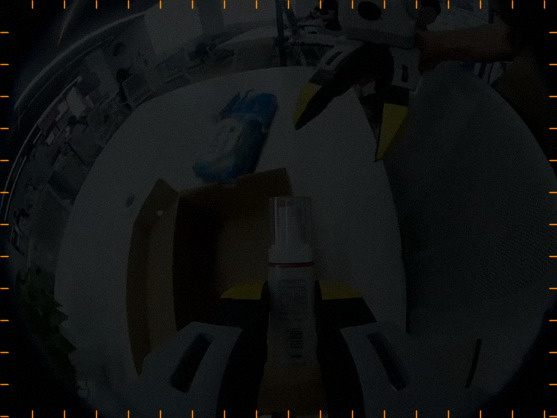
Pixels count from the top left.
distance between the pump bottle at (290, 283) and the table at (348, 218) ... 211mm
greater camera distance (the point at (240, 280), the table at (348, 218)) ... the table at (348, 218)
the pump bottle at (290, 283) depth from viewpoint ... 100mm
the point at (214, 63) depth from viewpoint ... 3191mm
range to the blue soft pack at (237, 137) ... 309mm
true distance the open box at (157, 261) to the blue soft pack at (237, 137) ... 247mm
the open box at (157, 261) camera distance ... 216mm
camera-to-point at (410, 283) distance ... 215mm
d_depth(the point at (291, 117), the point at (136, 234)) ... 177mm
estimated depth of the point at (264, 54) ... 1909mm
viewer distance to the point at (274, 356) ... 91mm
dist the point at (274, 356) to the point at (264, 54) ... 2806mm
